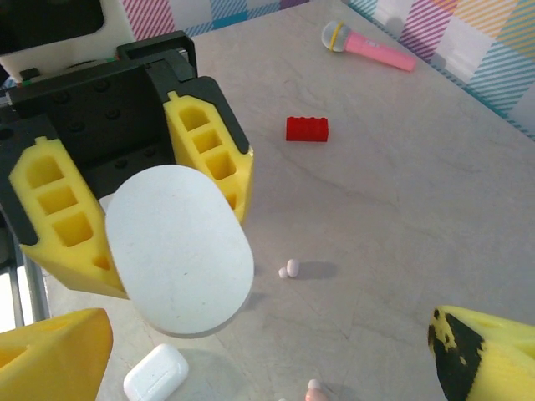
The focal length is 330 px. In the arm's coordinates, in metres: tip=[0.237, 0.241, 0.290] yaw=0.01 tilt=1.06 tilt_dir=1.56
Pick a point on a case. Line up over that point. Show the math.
Case: at (180, 251)
Where the gripper would land: (260, 398)
Offset right in the picture ≈ -0.027 m
Offset up in the picture ≈ 0.020 m
Picture right, in the arm's axes = (cos(yaw), sin(yaw)) = (cos(0.01), sin(0.01)) = (1.000, 0.010)
Picture up, in the arm's axes = (-sin(yaw), cos(yaw)) = (-0.010, 1.000)
Move = offset right · picture right + offset up · picture up = -0.027 · (1.000, 0.010) + 0.020 · (-0.010, 1.000) = (-0.027, 0.020) m
Target = tip + move = (0.237, 0.241) + (-0.027, 0.020) = (0.210, 0.261) m
Length of the move = √((-0.027)² + 0.020²) = 0.034 m
Lined up to begin with (within 0.02 m)? 0.034 ≥ 0.02, so no
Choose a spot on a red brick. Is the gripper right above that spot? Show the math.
Red brick: at (307, 129)
Where the gripper would land: (260, 398)
Offset right in the picture ≈ 0.069 m
Offset up in the picture ≈ 0.347 m
Picture right, in the arm's axes = (cos(yaw), sin(yaw)) = (cos(0.01), sin(0.01)) = (1.000, 0.010)
Picture up, in the arm's axes = (-sin(yaw), cos(yaw)) = (-0.010, 1.000)
Move = offset right · picture right + offset up · picture up = 0.069 · (1.000, 0.010) + 0.347 · (-0.010, 1.000) = (0.066, 0.348) m
Target = tip + move = (0.237, 0.241) + (0.066, 0.348) = (0.303, 0.589) m
Length of the move = √(0.066² + 0.348²) = 0.354 m
Lined up (within 0.02 m)? 0.354 ≥ 0.02, so no
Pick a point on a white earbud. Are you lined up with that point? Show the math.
White earbud: at (288, 268)
Where the gripper would land: (260, 398)
Offset right in the picture ≈ 0.032 m
Offset up in the picture ≈ 0.130 m
Picture right, in the arm's axes = (cos(yaw), sin(yaw)) = (cos(0.01), sin(0.01)) = (1.000, 0.010)
Picture up, in the arm's axes = (-sin(yaw), cos(yaw)) = (-0.010, 1.000)
Move = offset right · picture right + offset up · picture up = 0.032 · (1.000, 0.010) + 0.130 · (-0.010, 1.000) = (0.031, 0.130) m
Target = tip + move = (0.237, 0.241) + (0.031, 0.130) = (0.268, 0.371) m
Length of the move = √(0.031² + 0.130²) = 0.134 m
Lined up (within 0.02 m)? 0.134 ≥ 0.02, so no
